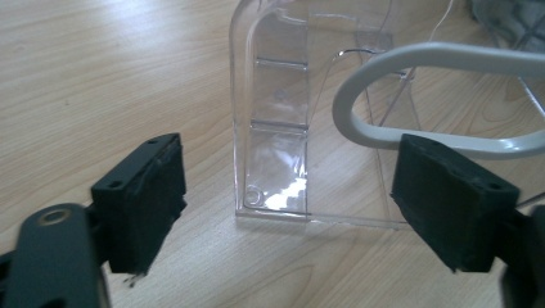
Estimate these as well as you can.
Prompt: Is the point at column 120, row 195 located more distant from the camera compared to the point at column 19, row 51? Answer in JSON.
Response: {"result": false}

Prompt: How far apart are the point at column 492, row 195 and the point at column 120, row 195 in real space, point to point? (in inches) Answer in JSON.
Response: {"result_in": 3.5}

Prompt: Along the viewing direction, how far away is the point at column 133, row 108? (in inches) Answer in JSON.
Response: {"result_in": 8.7}

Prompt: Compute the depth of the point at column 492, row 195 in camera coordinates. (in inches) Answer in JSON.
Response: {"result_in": 2.6}

